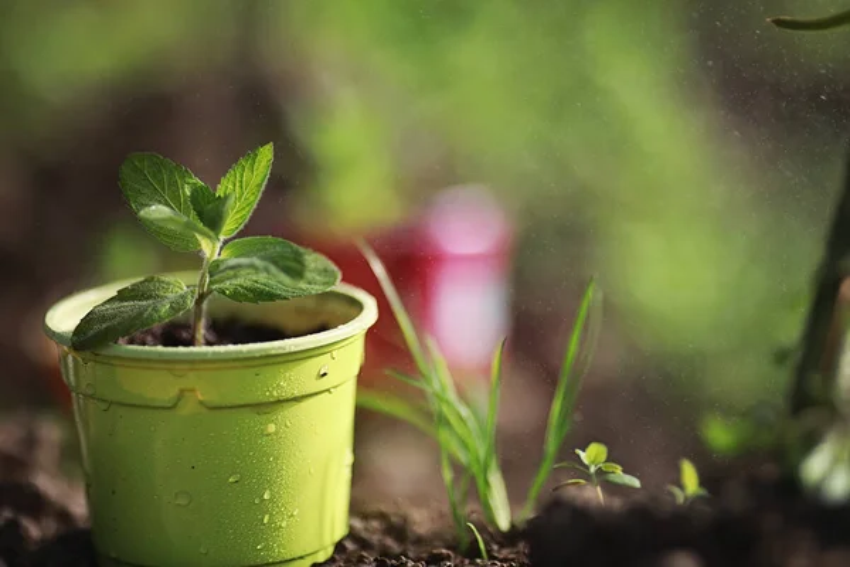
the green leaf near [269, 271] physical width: 1.5 cm
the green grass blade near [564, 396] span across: 0.6 cm
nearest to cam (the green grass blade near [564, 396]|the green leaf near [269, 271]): the green leaf
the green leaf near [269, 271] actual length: 2.9 cm
